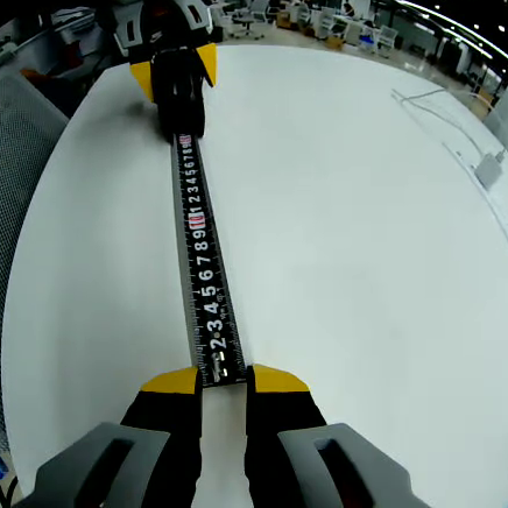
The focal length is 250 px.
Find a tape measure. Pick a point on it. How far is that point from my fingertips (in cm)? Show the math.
Where the fingertips would meet: pixel (232, 357), depth ≈ 12.5 cm
Tape measure: pixel (211, 318), depth ≈ 13.0 cm
Ahead = object depth - fingertip depth = 13.0 - 12.5 = 0.5 cm
Right of the fingertips ≈ -1.1 cm
Down from the fingertips ≈ -2.2 cm
Straight-line distance = √(ahead² + right² + down²) = √(0.5² + (-1.1)² + (-2.2)²) = 2.5 cm
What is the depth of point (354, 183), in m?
0.189
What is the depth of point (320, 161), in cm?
20.3
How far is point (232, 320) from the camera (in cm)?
13.0
